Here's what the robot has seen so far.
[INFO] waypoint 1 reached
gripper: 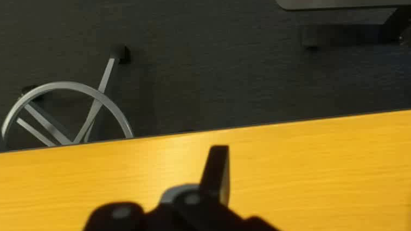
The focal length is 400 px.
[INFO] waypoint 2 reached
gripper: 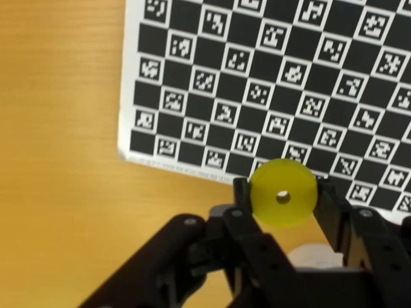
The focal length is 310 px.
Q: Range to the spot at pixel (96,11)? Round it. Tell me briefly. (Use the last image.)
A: The spot at pixel (96,11) sits about 0.2 meters away.
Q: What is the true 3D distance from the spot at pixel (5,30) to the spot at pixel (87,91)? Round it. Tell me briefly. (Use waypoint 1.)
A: 0.5 meters or so.
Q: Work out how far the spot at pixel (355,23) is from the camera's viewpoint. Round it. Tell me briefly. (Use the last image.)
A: Maybe 0.2 meters.
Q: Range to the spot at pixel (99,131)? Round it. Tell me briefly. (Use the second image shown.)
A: Close to 0.3 meters.
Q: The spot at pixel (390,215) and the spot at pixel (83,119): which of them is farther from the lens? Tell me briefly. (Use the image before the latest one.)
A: The spot at pixel (83,119) is deeper.
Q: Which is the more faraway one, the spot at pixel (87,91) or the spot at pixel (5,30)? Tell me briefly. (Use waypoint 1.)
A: Looks like the spot at pixel (5,30).
